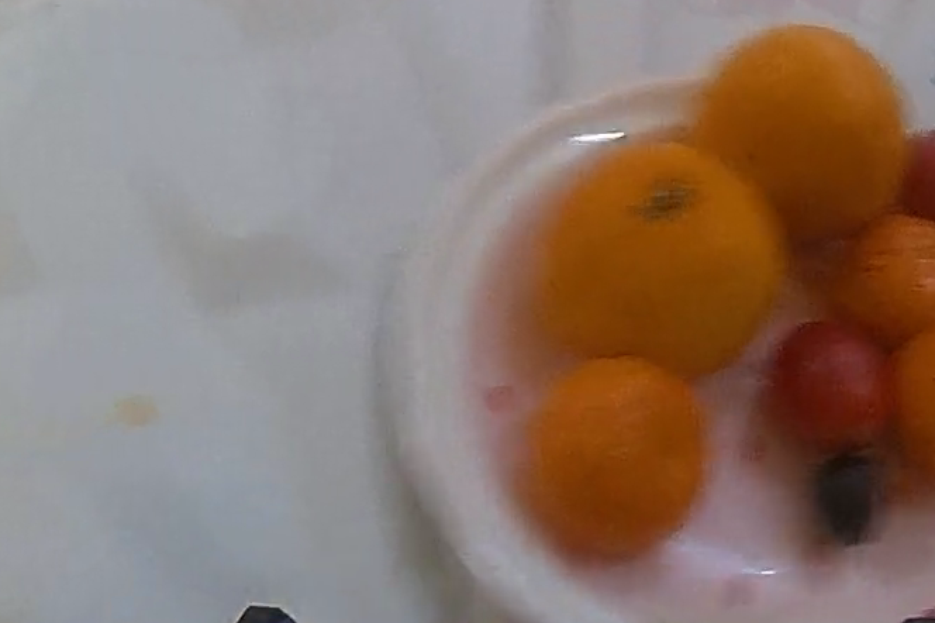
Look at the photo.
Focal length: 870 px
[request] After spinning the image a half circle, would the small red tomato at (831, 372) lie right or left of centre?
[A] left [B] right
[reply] [A] left
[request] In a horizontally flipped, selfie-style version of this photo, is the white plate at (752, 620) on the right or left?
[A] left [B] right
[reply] [A] left
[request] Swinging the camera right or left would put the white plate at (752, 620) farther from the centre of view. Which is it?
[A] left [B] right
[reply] [A] left
